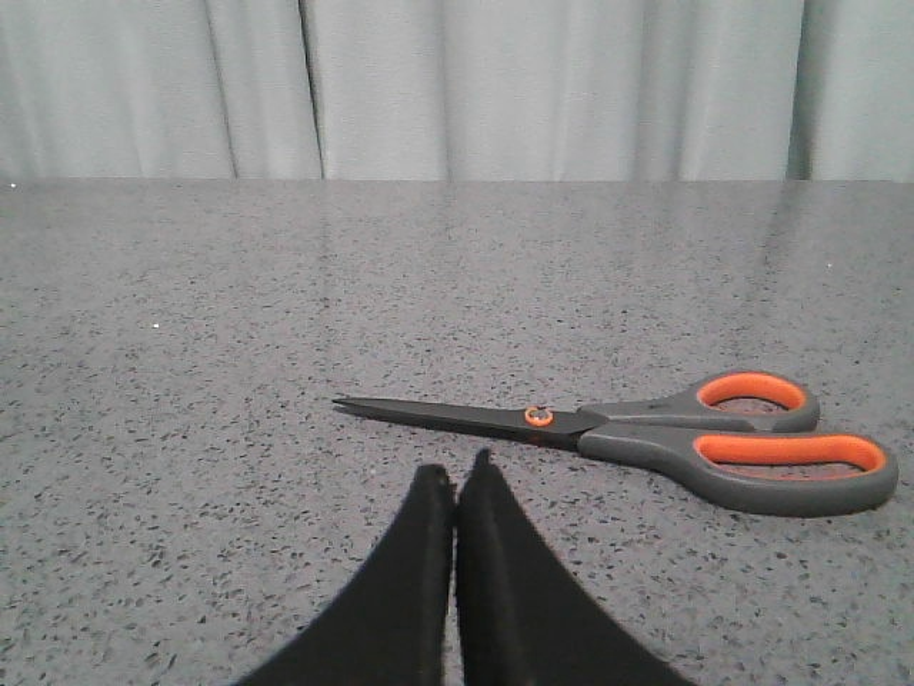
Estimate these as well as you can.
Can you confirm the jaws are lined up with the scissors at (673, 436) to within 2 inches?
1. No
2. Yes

1.

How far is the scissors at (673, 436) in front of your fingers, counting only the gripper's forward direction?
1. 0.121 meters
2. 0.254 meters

1.

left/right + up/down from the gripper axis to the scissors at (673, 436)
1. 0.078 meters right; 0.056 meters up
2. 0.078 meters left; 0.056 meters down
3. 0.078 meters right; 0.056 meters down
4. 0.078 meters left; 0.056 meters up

3.

